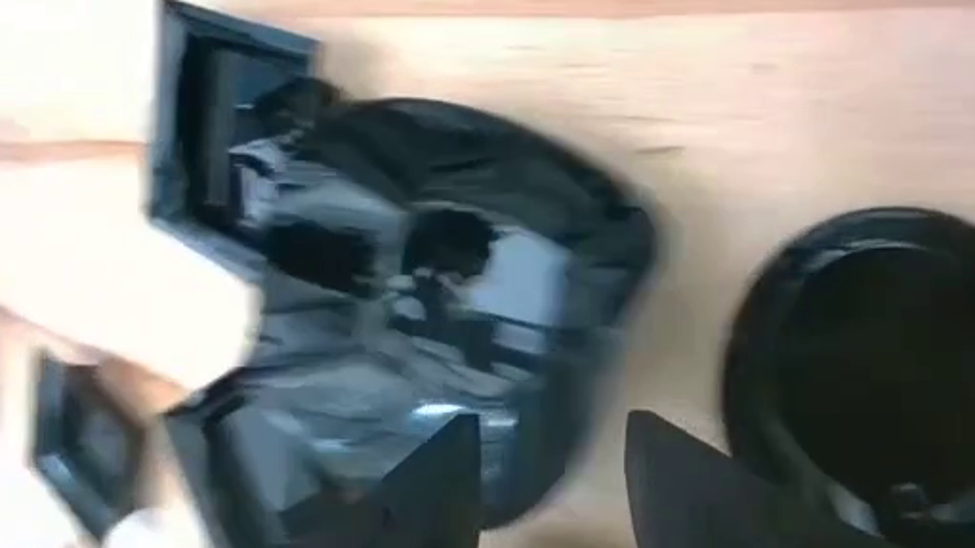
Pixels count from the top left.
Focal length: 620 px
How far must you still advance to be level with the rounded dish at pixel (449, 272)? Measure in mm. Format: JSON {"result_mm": 14}
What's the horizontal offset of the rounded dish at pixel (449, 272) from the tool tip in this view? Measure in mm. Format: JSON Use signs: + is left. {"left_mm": 20}
